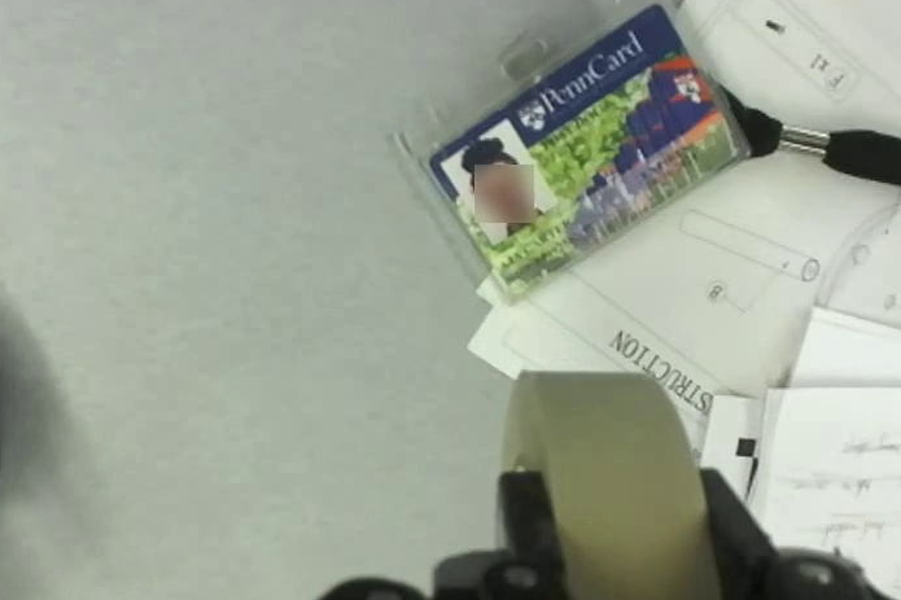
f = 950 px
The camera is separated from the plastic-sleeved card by 30.1 cm.
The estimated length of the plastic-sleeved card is 8.8 cm.
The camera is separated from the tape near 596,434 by 17.1 cm.
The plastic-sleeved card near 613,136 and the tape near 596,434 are 16.1 cm apart.
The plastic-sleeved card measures 5.4 cm across.
